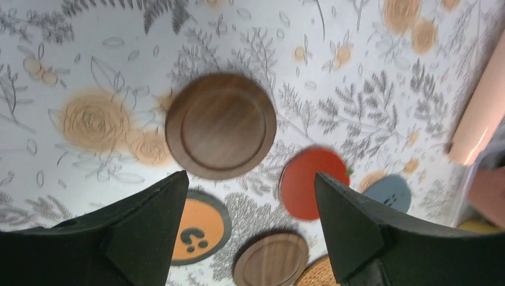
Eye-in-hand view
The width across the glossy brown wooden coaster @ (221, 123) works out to nine centimetres.
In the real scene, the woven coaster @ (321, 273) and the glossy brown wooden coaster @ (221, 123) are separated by twenty-four centimetres, point to point.
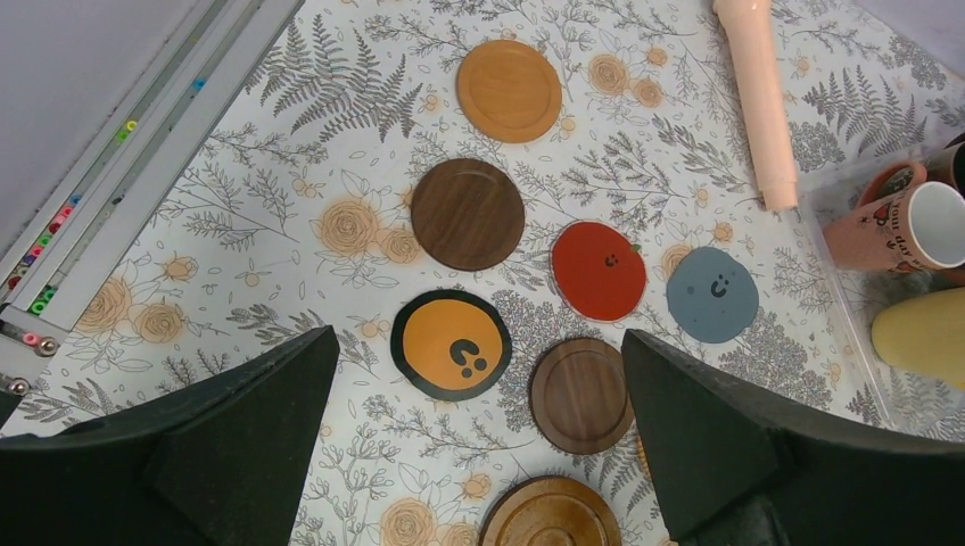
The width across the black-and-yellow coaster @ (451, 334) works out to nine centimetres.
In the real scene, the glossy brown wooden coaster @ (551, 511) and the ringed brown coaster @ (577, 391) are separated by nine centimetres, point to point.
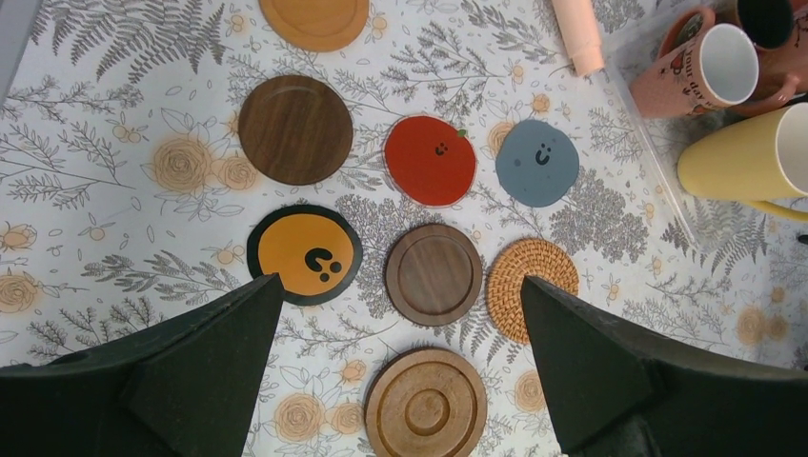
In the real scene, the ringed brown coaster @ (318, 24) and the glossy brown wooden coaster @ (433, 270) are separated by twenty-three centimetres, point to point.
